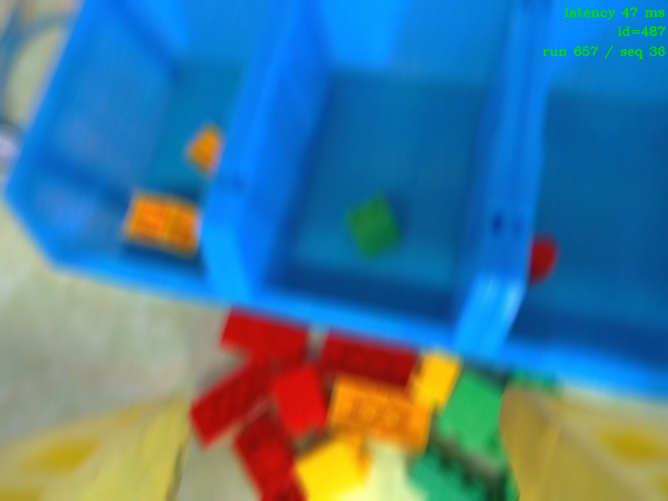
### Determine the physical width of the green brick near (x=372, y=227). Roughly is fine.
3 cm

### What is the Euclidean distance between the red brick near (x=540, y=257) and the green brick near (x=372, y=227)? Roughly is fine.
12 cm

